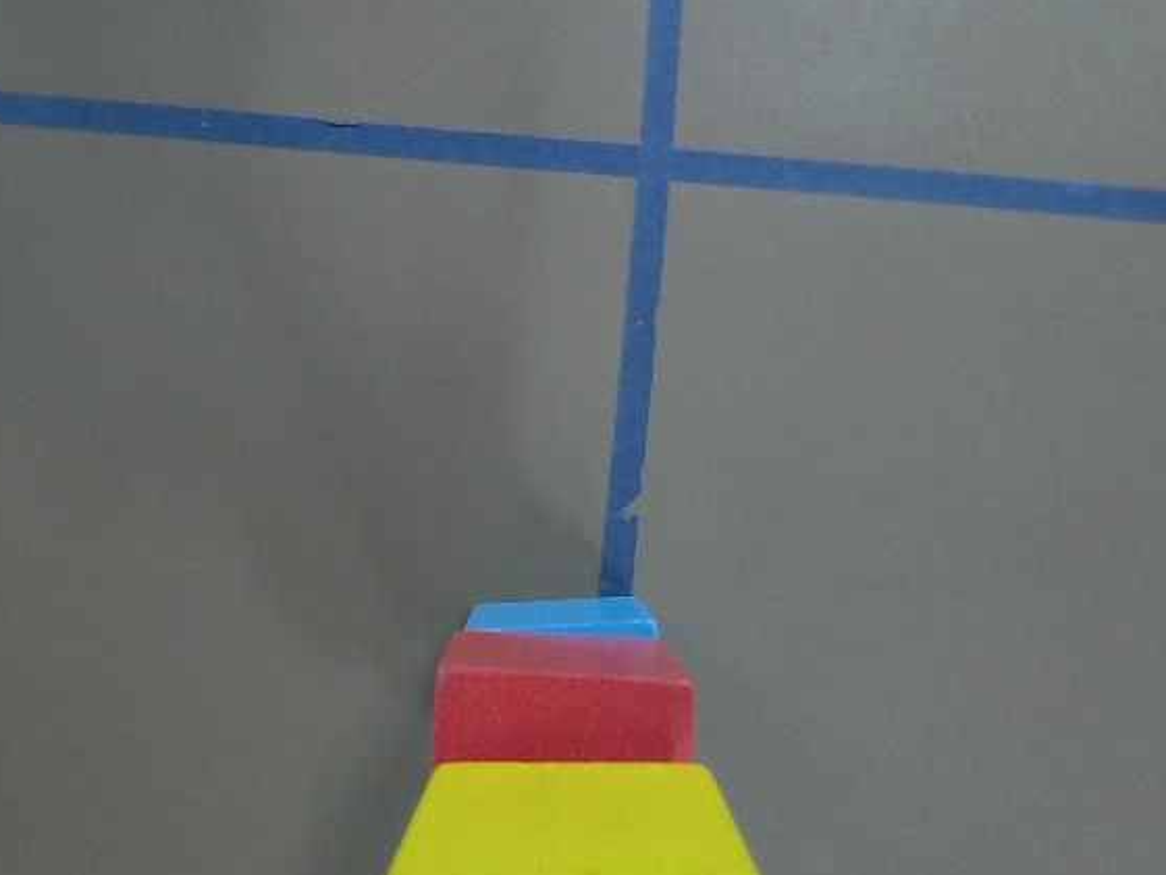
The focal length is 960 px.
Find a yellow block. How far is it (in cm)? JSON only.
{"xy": [508, 840], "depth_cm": 14.8}
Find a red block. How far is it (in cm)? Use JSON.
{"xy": [535, 699], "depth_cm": 19.7}
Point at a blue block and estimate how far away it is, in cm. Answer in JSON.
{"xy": [622, 622], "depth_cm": 24.2}
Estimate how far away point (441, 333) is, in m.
0.292
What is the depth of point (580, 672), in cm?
19.9
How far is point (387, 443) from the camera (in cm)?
29.1
